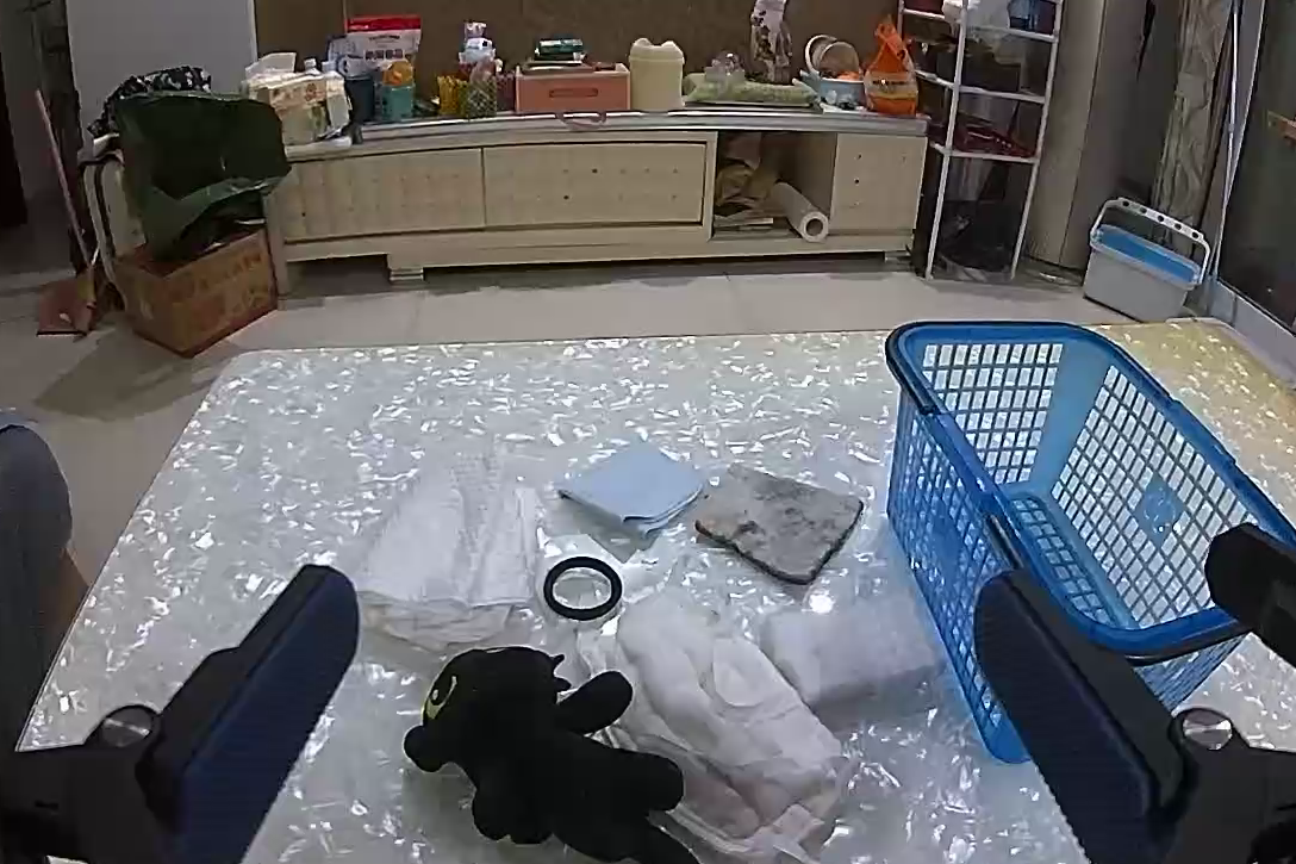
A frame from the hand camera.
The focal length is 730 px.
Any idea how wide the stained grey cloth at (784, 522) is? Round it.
9 cm
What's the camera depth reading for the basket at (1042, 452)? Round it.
46 cm
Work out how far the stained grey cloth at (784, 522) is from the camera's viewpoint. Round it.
46 cm
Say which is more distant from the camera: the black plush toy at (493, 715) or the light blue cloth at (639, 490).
the light blue cloth
